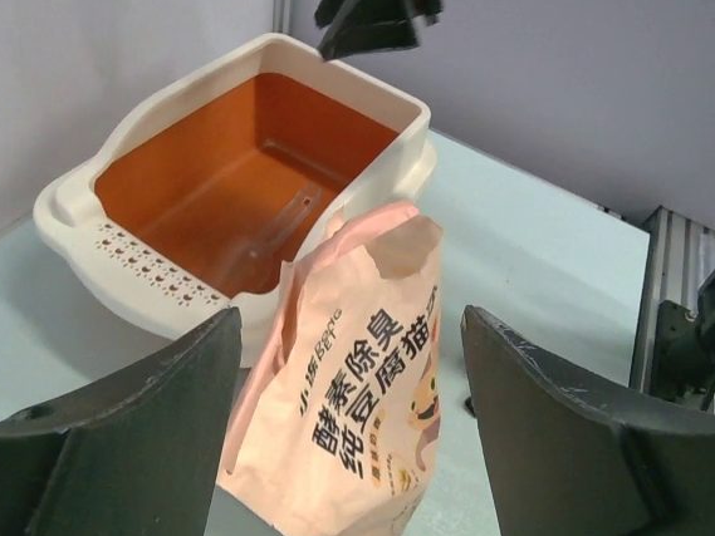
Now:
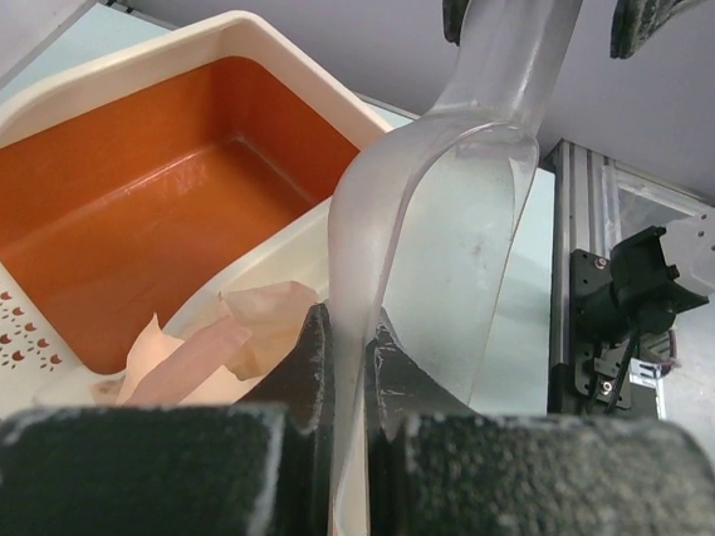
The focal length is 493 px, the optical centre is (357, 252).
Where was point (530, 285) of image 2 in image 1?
[612, 321]
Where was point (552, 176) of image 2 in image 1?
[646, 236]
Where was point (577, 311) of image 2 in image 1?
[661, 353]
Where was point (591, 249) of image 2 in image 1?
[682, 303]
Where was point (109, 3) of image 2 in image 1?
hidden
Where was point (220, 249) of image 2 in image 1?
hidden
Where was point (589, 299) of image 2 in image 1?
[674, 342]
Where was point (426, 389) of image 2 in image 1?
on the gripper
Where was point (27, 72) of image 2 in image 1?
hidden
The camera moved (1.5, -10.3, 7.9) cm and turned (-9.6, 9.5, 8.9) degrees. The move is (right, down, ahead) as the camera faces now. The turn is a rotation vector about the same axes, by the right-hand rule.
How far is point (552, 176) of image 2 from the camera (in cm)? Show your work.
Match in image 1: (646, 236)
Lens distortion: small
With the camera's turn undone = (646, 236) rotated by (9.6, -9.5, -8.9) degrees = (539, 120)
Disparity in y = 120 - 176 = -56 px
Pixels from centre = 120 - 252 = -132 px
Depth = (focal length · move down - pixels from centre · move ahead) / disparity = (493 · (-10.3) - (-132) · 7.9) / (-56) = (-5077.9 - (-1042.8)) / (-56) = -4035.1 / (-56) = 72.1 cm
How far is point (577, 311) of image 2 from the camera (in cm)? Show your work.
Match in image 1: (661, 353)
Lens distortion: small
With the camera's turn undone = (661, 353) rotated by (9.6, -9.5, -8.9) degrees = (560, 227)
Disparity in y = 227 - 311 = -84 px
Pixels from centre = 227 - 252 = -25 px
Depth = (focal length · move down - pixels from centre · move ahead) / disparity = (493 · (-10.3) - (-25) · 7.9) / (-84) = (-5077.9 - (-197.5)) / (-84) = -4880.4 / (-84) = 58.1 cm
